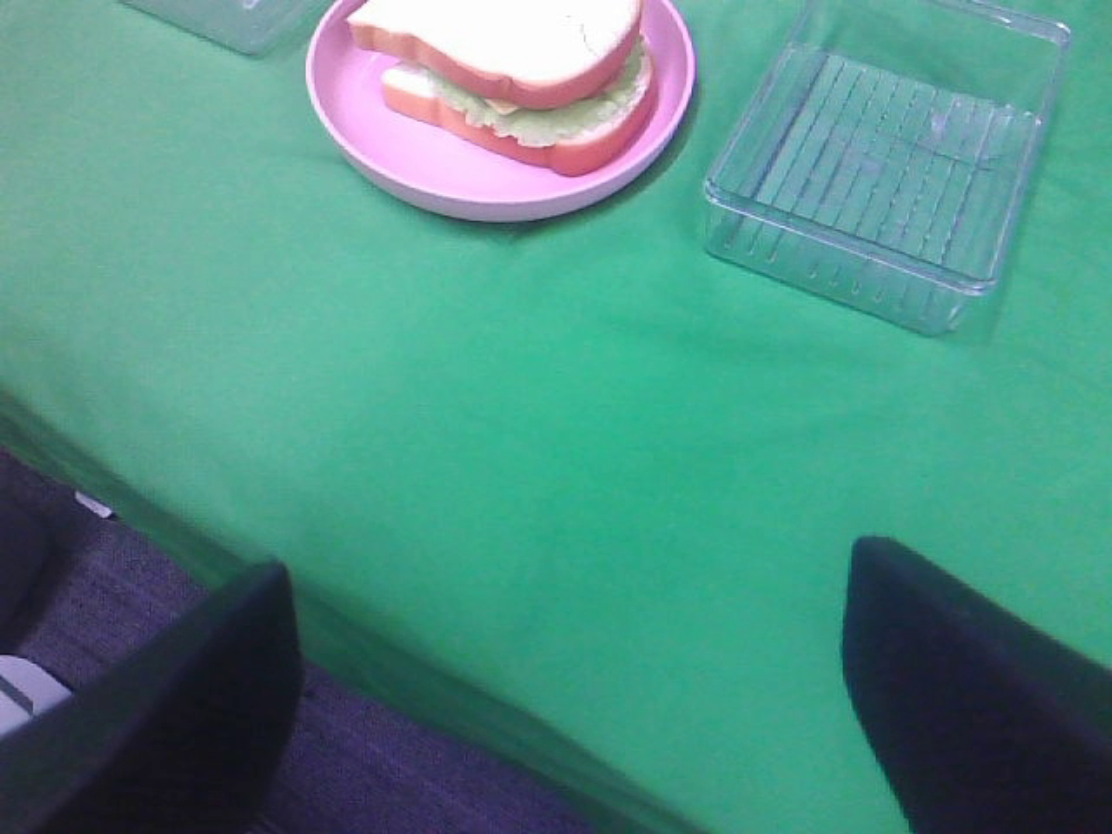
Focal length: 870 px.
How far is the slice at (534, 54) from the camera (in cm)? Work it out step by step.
True span: about 12.4 cm
Opposite edges: (391, 54), (628, 54)
Apparent span = 628 - 391 = 237 px
Depth = focal length * true span / apparent span = 870 * 12.4 / 237 = 45.5 cm
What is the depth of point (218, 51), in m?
0.511
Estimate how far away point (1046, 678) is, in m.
0.082
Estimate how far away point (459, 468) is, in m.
0.373
